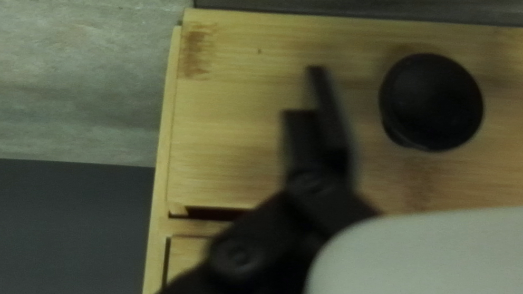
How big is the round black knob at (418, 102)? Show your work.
Actual span ~ 3.3 cm
Endpoints: (379, 102), (482, 102)
Apparent span = 482 - 379 = 103 px
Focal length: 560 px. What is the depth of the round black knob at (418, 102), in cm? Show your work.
Depth = focal length * actual span / apparent span = 560 * 3.3 / 103 = 17.9 cm
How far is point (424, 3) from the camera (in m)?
0.208
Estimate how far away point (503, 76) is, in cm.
20.4
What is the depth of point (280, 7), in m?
0.216
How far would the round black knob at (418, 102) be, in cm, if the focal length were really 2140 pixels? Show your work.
Depth = focal length * actual span / apparent span = 2140 * 3.3 / 103 = 68.6 cm
